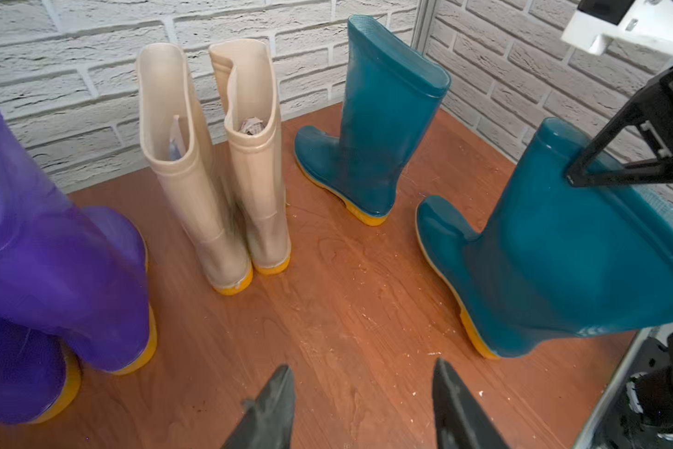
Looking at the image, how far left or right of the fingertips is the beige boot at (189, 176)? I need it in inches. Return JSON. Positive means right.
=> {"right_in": -5.5}
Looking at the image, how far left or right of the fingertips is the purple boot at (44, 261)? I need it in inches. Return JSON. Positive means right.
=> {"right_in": -8.5}
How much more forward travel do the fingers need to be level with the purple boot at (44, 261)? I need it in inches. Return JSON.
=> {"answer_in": 4.2}
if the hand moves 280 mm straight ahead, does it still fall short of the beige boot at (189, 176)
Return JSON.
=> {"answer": false}
